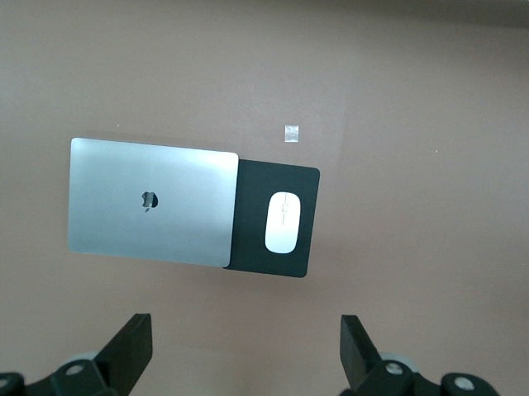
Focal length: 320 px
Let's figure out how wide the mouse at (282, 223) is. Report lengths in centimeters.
roughly 6.1 cm
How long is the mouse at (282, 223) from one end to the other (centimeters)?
Around 11.6 cm long.
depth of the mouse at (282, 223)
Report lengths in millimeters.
Depth: 593 mm.
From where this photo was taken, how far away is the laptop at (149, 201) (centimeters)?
Somewhere near 58.1 cm.
